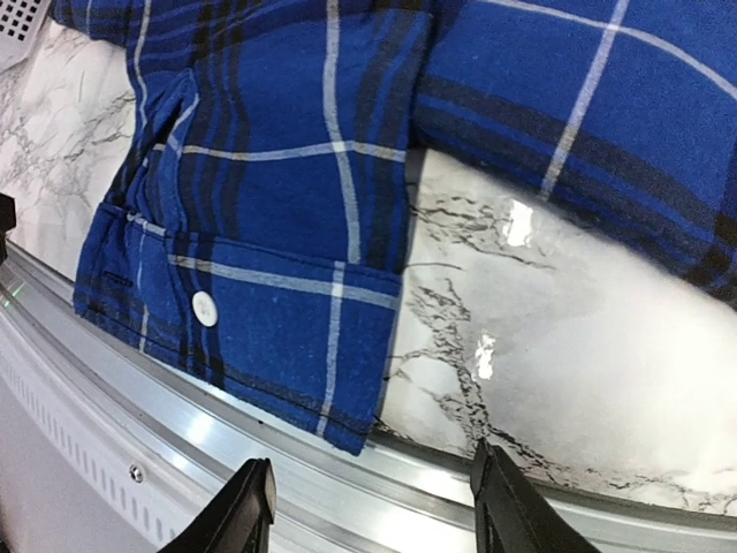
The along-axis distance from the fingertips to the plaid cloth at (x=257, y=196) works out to 2.2 inches.
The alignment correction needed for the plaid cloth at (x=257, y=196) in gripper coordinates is 1.3 inches to the left and 2.2 inches up.
